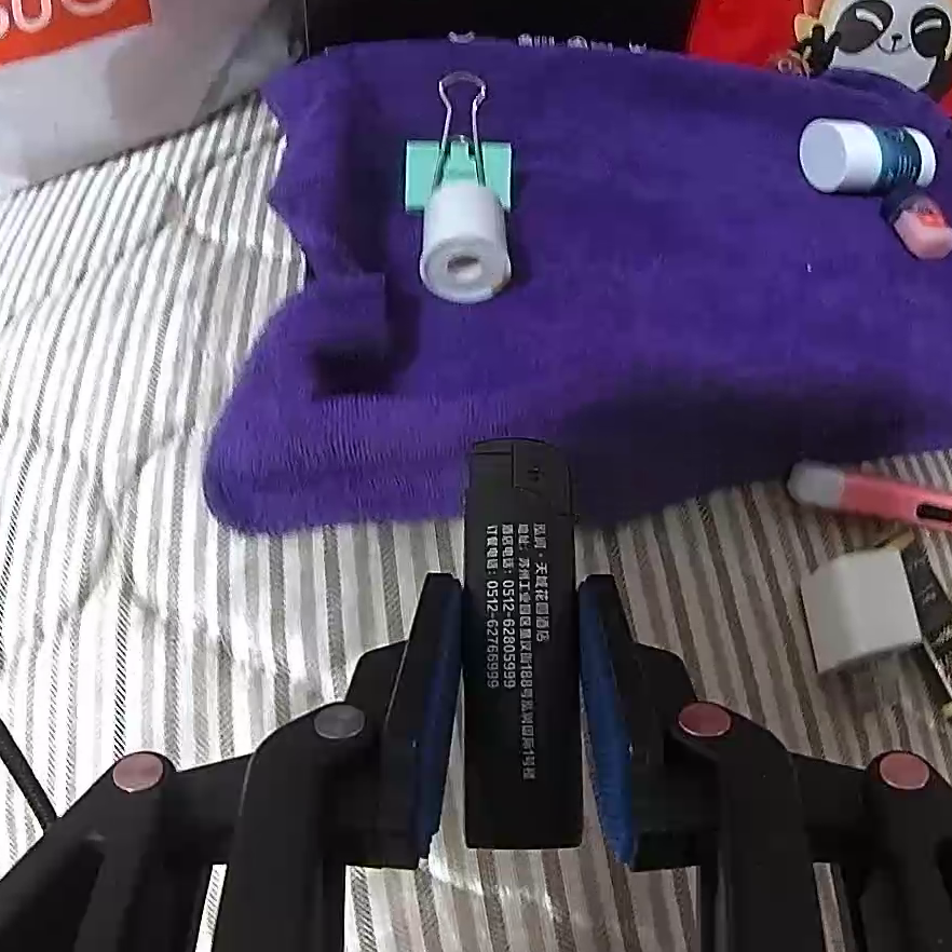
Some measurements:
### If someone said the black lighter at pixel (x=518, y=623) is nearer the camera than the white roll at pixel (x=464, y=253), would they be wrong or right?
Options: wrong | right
right

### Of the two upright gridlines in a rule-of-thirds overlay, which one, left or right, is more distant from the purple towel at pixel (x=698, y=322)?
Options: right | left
left

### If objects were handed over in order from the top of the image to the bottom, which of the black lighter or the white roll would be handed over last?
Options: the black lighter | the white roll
the black lighter

